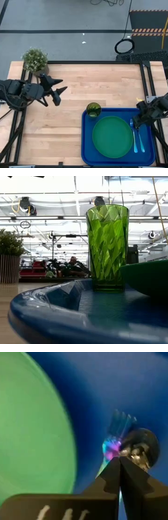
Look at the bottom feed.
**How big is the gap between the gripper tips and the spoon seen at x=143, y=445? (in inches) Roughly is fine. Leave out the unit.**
2

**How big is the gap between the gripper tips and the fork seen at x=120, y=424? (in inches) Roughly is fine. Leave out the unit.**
3

